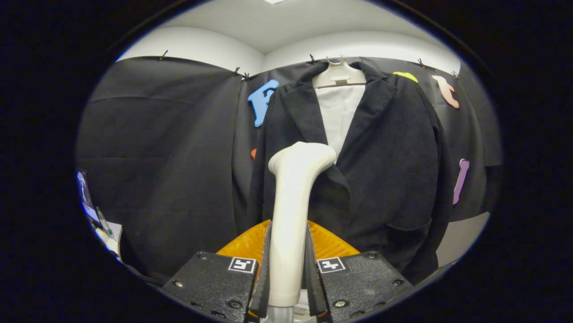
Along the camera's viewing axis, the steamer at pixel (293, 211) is 11.5 cm out.
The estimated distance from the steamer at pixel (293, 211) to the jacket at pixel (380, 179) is 16.7 cm.
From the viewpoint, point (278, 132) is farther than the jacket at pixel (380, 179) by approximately 8.9 cm.
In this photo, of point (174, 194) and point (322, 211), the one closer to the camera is point (322, 211).
